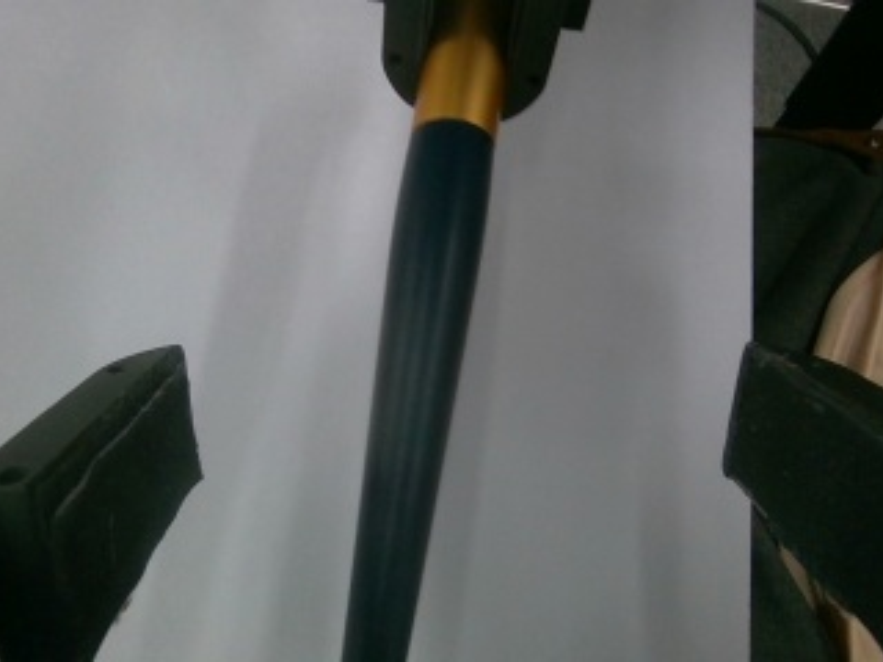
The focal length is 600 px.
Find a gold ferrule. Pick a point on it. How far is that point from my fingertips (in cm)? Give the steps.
Where the fingertips would meet: at (449, 370), depth ≈ 11.4 cm
Gold ferrule: at (464, 73), depth ≈ 11.2 cm
Ahead = object depth − fingertip depth = 11.2 − 11.4 = -0.2 cm
Right of the fingertips ≈ 0.3 cm
Down from the fingertips ≈ -5.6 cm
Distance = √(ahead² + right² + down²) = √((-0.2)² + 0.3² + (-5.6)²) = 5.6 cm
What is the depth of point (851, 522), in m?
0.07
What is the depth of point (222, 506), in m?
0.16
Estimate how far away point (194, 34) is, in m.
0.20
